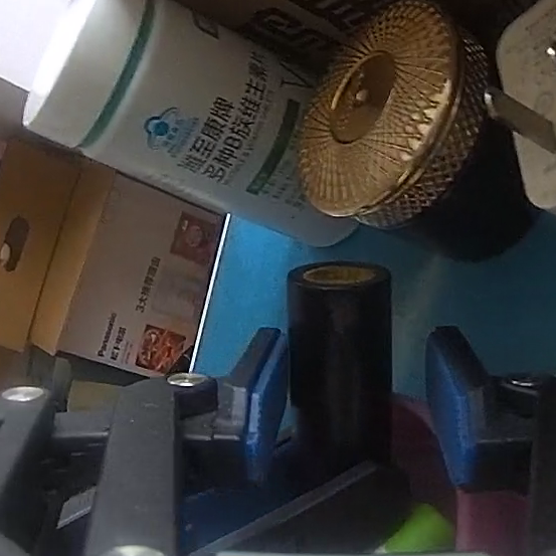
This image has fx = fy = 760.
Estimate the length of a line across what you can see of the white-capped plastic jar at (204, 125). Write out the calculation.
Physical span ≈ 5.1 cm
Endpoints: (174, 192), (244, 38)
Span in the image = √((244 − 174)² + (192 − 38)²) = 169 px
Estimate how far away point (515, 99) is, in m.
0.142
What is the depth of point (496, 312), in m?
0.194
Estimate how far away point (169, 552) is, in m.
0.061
